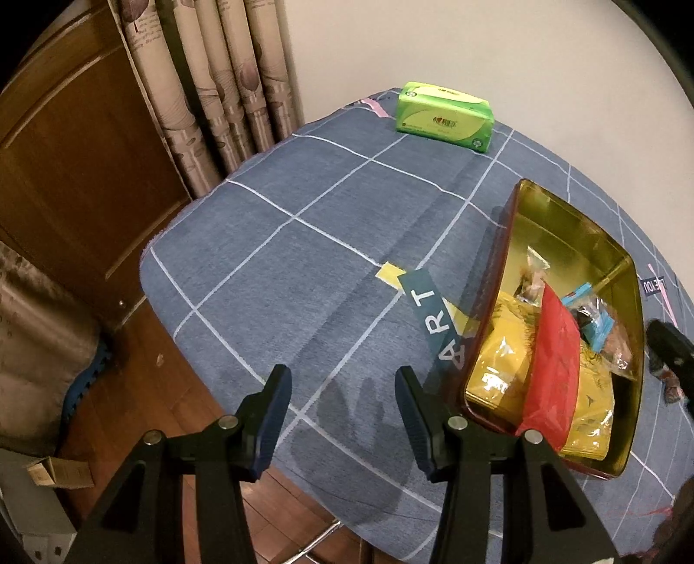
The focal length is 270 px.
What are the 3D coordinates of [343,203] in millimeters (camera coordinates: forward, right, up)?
(254, 1, 95)

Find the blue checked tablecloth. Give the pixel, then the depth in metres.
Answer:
(304, 243), 0.232 metres

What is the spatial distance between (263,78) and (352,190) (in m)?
0.622

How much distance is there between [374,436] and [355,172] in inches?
10.37

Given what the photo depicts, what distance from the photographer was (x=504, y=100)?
12.68 inches

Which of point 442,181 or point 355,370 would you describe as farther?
point 442,181

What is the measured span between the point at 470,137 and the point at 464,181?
0.092 meters

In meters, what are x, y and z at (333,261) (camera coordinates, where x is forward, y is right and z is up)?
(0.221, -0.007, 0.031)

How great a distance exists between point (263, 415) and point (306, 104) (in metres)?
0.859

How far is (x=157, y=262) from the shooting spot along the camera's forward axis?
23.4 centimetres

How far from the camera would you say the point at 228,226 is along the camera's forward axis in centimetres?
24.9

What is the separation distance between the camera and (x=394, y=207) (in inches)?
9.78

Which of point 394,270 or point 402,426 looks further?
point 394,270

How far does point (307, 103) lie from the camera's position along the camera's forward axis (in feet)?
2.119

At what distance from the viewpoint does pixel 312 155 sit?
0.298 meters

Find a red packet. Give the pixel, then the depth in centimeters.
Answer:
(557, 347), 12.3 centimeters

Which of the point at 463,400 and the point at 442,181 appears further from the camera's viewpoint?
the point at 442,181

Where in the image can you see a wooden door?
(74, 165)

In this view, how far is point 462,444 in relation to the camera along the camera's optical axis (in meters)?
0.063

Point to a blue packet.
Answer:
(598, 322)

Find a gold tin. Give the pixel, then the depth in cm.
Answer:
(564, 226), 21.1 cm

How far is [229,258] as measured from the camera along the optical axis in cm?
22.9

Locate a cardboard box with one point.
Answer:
(60, 470)
